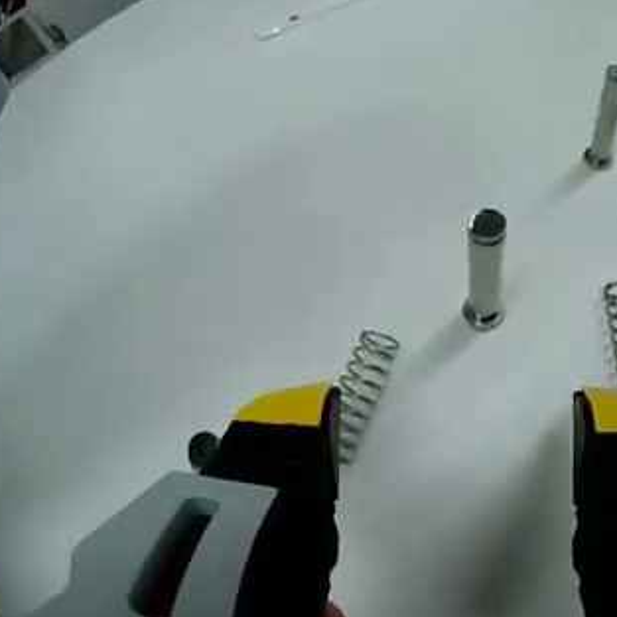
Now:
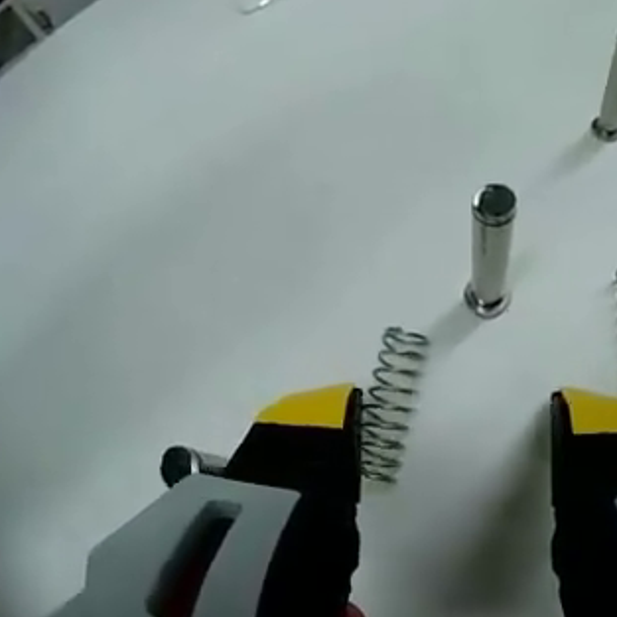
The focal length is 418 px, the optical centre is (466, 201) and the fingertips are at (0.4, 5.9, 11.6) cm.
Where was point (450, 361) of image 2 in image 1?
[449, 370]
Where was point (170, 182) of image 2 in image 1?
[181, 199]
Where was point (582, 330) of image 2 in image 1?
[573, 342]
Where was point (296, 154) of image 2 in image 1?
[303, 177]
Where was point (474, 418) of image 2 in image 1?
[471, 423]
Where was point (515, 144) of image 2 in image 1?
[510, 172]
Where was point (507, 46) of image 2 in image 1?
[506, 77]
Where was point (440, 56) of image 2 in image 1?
[443, 86]
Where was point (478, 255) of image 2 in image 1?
[473, 273]
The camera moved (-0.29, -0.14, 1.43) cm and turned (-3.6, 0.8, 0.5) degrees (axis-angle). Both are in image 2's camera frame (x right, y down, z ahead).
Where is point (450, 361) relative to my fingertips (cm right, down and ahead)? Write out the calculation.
Same point in image 1: (449, 370)
Lens distortion: too large to triangulate
Estimated depth ≈ 13.8 cm
Right of the camera ≈ -0.5 cm
Down from the camera ≈ 5.6 cm
Offset = (right, down, depth) - fingertips = (-0.5, 5.6, 13.8) - (0.4, 5.9, 11.6) = (-0.9, -0.3, 2.2) cm
Between the fingers? no
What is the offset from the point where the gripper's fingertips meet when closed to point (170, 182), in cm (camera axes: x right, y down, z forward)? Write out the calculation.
Same point in image 1: (181, 199)
Lens distortion: too large to triangulate
Estimated depth ≈ 19.5 cm
Right of the camera ≈ -16.9 cm
Down from the camera ≈ -1.1 cm
Offset = (right, down, depth) - fingertips = (-16.9, -1.1, 19.5) - (0.4, 5.9, 11.6) = (-17.3, -7.0, 7.9) cm
Between the fingers? no
